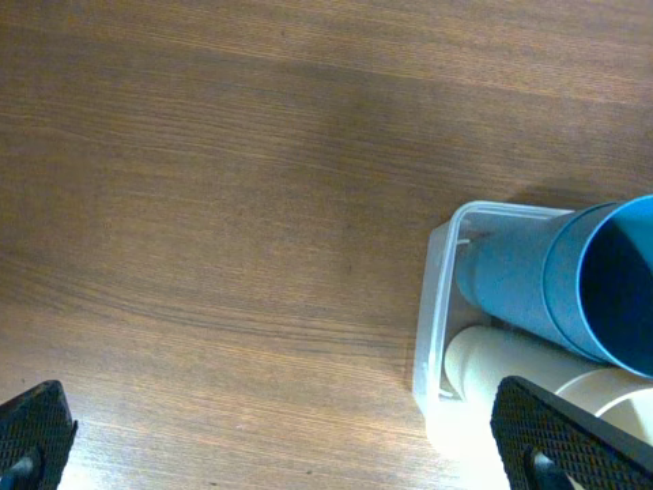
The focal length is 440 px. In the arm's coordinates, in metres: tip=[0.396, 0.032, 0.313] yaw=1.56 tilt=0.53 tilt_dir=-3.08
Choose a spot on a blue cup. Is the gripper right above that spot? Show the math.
Blue cup: pixel (601, 278)
Spot straight below the gripper: (299, 307)
Offset right in the image: about 0.197 m
Offset up in the image: about 0.029 m
Image right, in the arm's axes = (cos(yaw), sin(yaw)) = (cos(1.56), sin(1.56)) = (0.011, 1.000)
Image up, in the arm's axes = (-sin(yaw), cos(yaw)) = (-1.000, 0.011)
Move = offset right * image right + offset up * image up = 0.197 * (0.011, 1.000) + 0.029 * (-1.000, 0.011) = (-0.027, 0.197) m
New position = tip + move = (0.396, 0.032) + (-0.027, 0.197) = (0.369, 0.229) m
Length of the move = sqrt((-0.027)^2 + 0.197^2) = 0.199 m
Lined up (within 0.02 m)? 0.199 >= 0.02, so no
